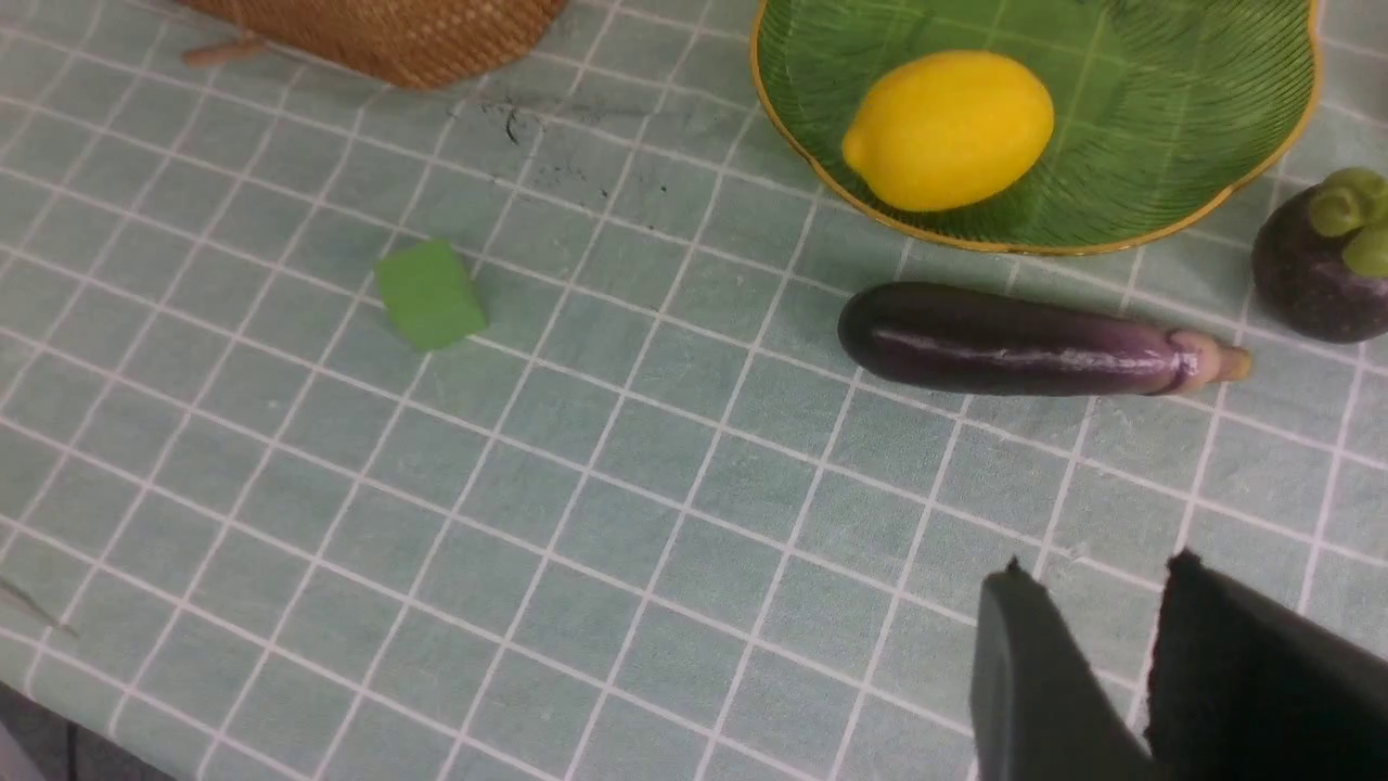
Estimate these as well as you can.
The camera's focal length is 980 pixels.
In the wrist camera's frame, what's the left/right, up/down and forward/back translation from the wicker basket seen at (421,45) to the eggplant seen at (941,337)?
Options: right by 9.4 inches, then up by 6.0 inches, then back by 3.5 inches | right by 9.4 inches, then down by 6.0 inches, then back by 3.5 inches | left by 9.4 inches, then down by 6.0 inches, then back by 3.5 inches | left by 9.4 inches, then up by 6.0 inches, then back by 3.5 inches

right by 9.4 inches, then down by 6.0 inches, then back by 3.5 inches

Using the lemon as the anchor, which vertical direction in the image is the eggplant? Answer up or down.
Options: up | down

down

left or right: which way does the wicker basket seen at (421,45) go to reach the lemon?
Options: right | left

right

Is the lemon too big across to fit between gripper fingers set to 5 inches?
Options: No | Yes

No

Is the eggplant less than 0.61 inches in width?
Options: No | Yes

No

